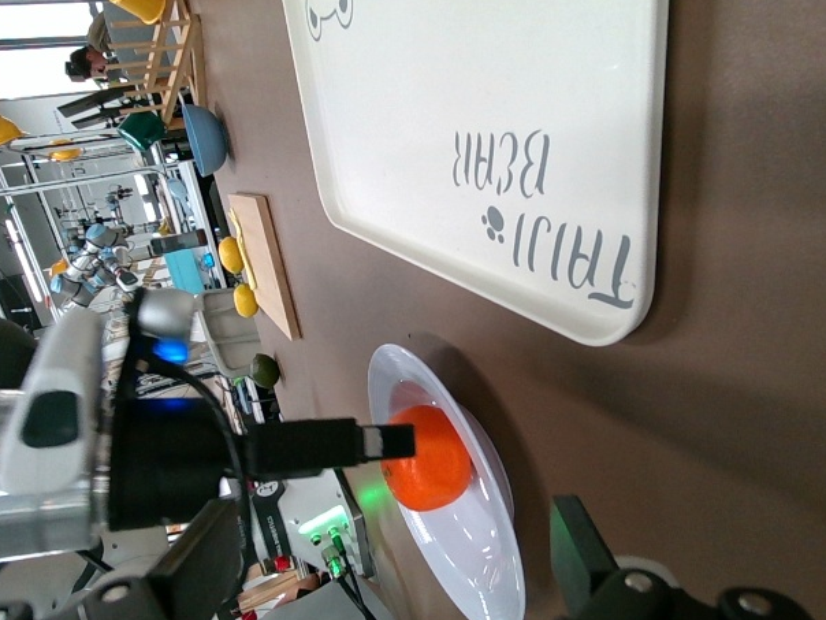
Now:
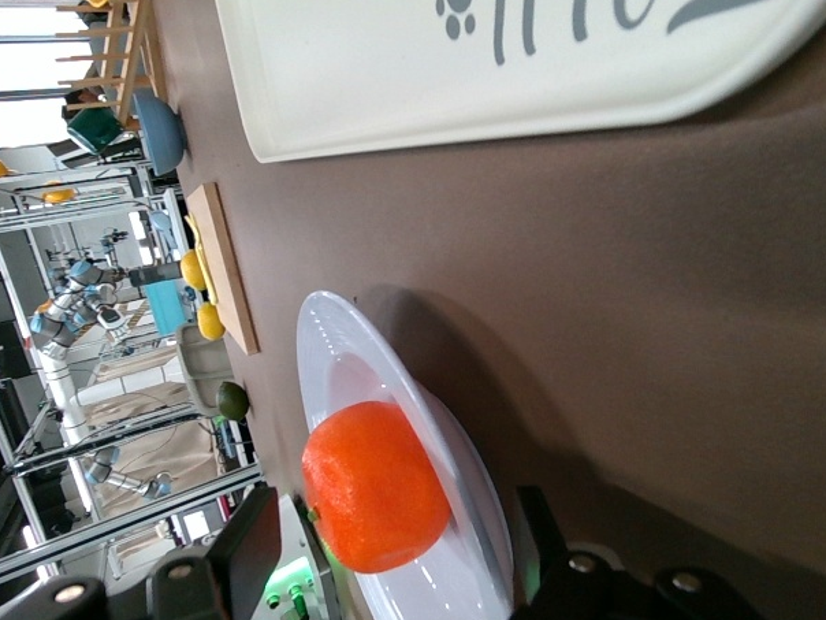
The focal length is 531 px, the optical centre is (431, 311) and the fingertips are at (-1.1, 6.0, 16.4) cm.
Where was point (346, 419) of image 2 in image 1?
[409, 416]
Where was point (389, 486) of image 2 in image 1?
[436, 458]
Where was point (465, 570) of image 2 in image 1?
[481, 511]
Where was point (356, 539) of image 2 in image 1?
[414, 487]
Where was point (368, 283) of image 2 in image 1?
[420, 330]
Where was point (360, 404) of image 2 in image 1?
[417, 407]
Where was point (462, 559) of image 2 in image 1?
[481, 505]
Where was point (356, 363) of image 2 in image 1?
[415, 385]
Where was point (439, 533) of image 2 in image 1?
[464, 489]
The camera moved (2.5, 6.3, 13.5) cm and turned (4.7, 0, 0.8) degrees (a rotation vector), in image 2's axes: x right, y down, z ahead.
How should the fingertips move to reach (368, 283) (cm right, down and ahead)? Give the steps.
Same point in image 1: (420, 330)
Lens distortion: small
Without the rotation = (420, 330) rotated by (-4.7, 0, -0.8) degrees = (421, 374)
Disparity in y = 374 − 283 = 91 px
Pixels from centre = 374 − 311 = 63 px
Depth = (focal length × move down − pixels from centre × move ahead) ÷ disparity = (531 × 6.3 − 63 × 13.5) ÷ 91 = (3345.3 − 850.5) ÷ 91 = 2494.8 ÷ 91 = 27.4 cm
Right of the camera = (x − centre x) × depth ÷ focal length = (368 − 431) × 27.4 ÷ 531 = -3.3 cm
Down from the camera = (y − centre y) × depth ÷ focal length = (283 − 311) × 27.4 ÷ 531 = -1.4 cm
From the fingertips = (right, down, depth) − fingertips = (-3.3, -1.4, 27.4) − (-1.1, 6.0, 16.4) = (-2.2, -7.4, 11.0) cm
Would closing now pinch that exact spot? no
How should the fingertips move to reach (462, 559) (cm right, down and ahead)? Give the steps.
Same point in image 1: (481, 505)
Lens distortion: small
Without the rotation = (481, 505) rotated by (-4.7, 0, -0.8) degrees = (486, 555)
Disparity in x = 486 − 462 = 24 px
Pixels from centre = 486 − 431 = 55 px
Depth = (focal length × move right − pixels from centre × move ahead) ÷ disparity = (531 × 2.5 − 55 × 13.5) ÷ 24 = (1327.5 − 742.5) ÷ 24 = 585 ÷ 24 = 24.4 cm
Right of the camera = (x − centre x) × depth ÷ focal length = (462 − 431) × 24.4 ÷ 531 = 1.4 cm
Down from the camera = (y − centre y) × depth ÷ focal length = (559 − 311) × 24.4 ÷ 531 = 11.4 cm
From the fingertips = (right, down, depth) − fingertips = (1.4, 11.4, 24.4) − (-1.1, 6.0, 16.4) = (2.5, 5.4, 8.0) cm
Would closing now pinch that exact spot? no
